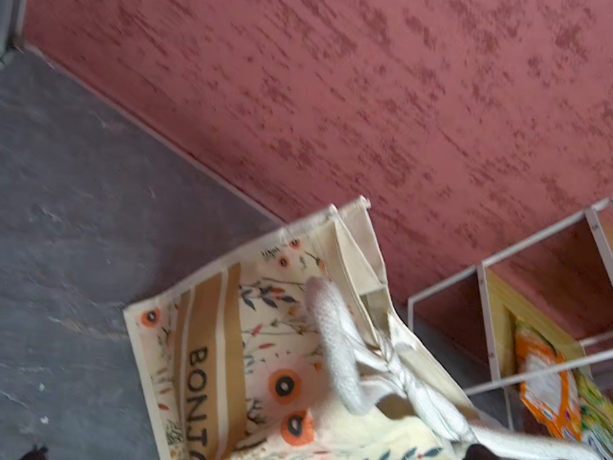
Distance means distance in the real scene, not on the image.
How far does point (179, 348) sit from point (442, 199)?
0.456 metres

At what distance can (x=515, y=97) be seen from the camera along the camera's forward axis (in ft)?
1.781

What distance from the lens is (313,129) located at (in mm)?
609

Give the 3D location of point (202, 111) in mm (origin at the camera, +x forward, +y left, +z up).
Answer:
(609, 161, 167)

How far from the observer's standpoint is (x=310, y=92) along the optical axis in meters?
0.569

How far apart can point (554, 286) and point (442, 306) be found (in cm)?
18.4

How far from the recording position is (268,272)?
0.357 m

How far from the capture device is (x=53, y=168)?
1.588 feet

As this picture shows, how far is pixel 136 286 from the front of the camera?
1.600 feet

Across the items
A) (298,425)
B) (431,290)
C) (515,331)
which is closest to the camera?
(298,425)

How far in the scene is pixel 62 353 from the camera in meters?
0.401

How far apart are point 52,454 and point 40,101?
1.332 feet

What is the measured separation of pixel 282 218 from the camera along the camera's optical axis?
748mm

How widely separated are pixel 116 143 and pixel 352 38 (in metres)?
0.345

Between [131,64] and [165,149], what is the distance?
12.2cm

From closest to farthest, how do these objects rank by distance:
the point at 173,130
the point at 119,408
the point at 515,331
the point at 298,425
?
1. the point at 298,425
2. the point at 119,408
3. the point at 173,130
4. the point at 515,331

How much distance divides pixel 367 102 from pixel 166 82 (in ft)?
0.941

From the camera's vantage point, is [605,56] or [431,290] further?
[431,290]

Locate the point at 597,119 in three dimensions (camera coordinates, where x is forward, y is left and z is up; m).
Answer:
(0.551, -0.346, 0.125)

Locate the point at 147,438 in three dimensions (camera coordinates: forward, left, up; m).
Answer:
(0.420, 0.171, -0.208)

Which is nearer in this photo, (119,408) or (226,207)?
(119,408)

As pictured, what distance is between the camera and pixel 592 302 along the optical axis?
0.789 metres

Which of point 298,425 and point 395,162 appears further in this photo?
point 395,162
